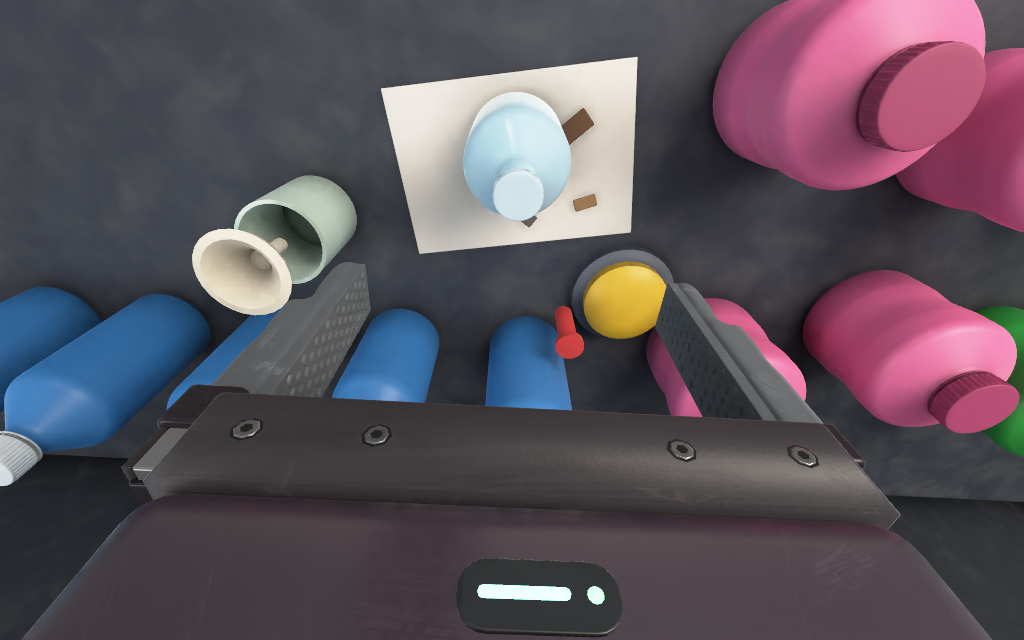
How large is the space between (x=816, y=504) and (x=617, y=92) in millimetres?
346

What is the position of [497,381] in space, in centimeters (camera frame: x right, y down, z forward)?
(-1.2, 5.3, 37.0)

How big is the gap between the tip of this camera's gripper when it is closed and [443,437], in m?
0.10

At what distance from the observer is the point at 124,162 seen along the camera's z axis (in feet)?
1.21

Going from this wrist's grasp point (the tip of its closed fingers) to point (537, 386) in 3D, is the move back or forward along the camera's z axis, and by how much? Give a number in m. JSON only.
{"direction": "forward", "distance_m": 0.185}

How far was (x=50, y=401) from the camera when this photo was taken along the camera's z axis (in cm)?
31.6

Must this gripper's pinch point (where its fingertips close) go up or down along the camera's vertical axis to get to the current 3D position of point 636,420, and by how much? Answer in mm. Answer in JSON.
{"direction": "down", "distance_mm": 27}

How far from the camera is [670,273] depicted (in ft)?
1.35

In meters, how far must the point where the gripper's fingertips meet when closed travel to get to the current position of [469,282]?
0.27

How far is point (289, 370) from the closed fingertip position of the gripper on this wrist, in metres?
0.08

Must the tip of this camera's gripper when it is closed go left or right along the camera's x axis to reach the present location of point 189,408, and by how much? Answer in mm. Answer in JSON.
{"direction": "left", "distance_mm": 65}

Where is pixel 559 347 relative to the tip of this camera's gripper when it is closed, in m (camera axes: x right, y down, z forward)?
(0.038, 0.032, 0.197)

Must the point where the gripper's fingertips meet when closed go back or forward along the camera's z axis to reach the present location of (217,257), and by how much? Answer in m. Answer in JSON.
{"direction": "forward", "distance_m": 0.116}

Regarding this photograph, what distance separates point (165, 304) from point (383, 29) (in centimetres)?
33.0

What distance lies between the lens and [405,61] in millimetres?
330

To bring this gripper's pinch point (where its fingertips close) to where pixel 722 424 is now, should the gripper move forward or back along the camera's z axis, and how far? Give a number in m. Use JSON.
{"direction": "back", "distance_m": 0.086}

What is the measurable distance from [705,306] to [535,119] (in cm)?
18.8

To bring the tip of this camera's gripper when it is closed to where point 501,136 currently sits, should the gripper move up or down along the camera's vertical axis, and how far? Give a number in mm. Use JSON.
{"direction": "up", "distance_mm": 109}

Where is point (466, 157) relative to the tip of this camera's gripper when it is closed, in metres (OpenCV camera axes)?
(-0.033, -0.102, 0.129)

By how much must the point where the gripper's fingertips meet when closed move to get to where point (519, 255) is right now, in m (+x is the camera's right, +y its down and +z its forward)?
(0.006, -0.053, 0.249)
